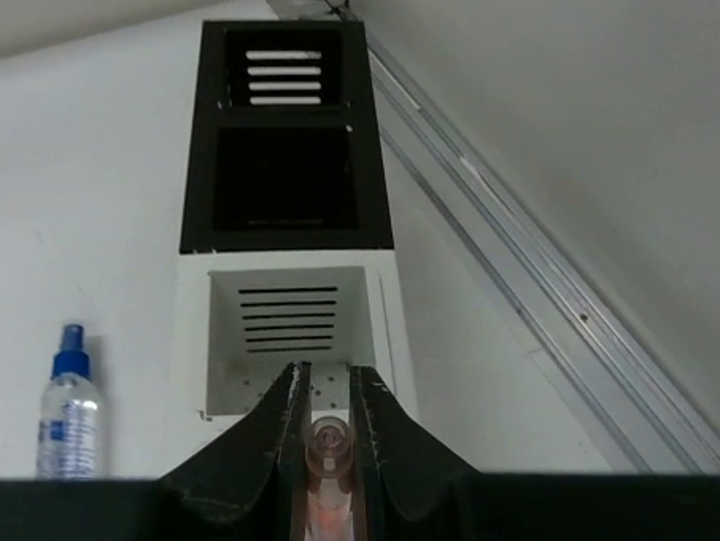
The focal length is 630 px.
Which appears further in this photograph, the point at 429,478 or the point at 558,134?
the point at 558,134

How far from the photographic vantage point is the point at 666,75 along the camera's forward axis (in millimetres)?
399

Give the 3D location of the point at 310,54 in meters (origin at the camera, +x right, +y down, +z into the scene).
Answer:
(-0.033, -0.144, 0.424)

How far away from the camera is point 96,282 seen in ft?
1.430

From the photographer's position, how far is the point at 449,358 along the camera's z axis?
42.4 cm

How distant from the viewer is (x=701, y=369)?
0.454 m

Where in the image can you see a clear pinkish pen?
[328,462]

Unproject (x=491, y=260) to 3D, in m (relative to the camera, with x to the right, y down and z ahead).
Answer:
(0.102, -0.008, 0.496)

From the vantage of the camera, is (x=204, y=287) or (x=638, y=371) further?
(x=638, y=371)

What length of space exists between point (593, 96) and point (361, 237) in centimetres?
24.5

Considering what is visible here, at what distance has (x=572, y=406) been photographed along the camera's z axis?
42.3 centimetres

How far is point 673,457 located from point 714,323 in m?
0.096

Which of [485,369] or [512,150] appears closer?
[485,369]

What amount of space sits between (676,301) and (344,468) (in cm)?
39.8

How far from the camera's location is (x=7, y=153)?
19.62 inches

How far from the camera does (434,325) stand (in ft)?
1.439

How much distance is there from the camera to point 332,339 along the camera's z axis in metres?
0.361

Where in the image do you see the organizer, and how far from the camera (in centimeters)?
(286, 330), 34.6 centimeters

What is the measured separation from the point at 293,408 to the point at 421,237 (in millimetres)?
378
